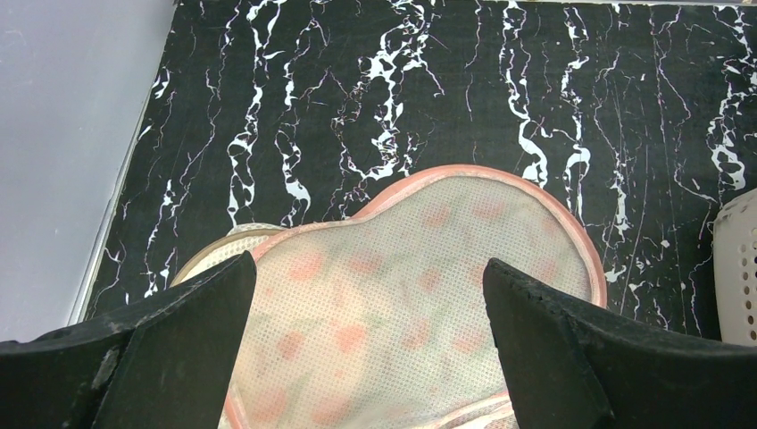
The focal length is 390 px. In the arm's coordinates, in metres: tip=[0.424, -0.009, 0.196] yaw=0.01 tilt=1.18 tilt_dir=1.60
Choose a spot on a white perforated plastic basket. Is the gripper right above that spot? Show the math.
White perforated plastic basket: pixel (734, 243)
Where the gripper would land: (381, 304)
Error right in the picture ≈ 0.267 m
Error up in the picture ≈ 0.044 m
Picture right, in the arm's axes = (cos(yaw), sin(yaw)) = (cos(0.01), sin(0.01)) = (1.000, 0.010)
Picture up, in the arm's axes = (-sin(yaw), cos(yaw)) = (-0.010, 1.000)
Move = error right × picture right + error up × picture up = 0.267 × (1.000, 0.010) + 0.044 × (-0.010, 1.000) = (0.267, 0.047) m
Target = tip + move = (0.424, -0.009) + (0.267, 0.047) = (0.691, 0.038) m
Length of the move = √(0.267² + 0.047²) = 0.271 m
Lined up (within 0.02 m)? 0.271 ≥ 0.02, so no
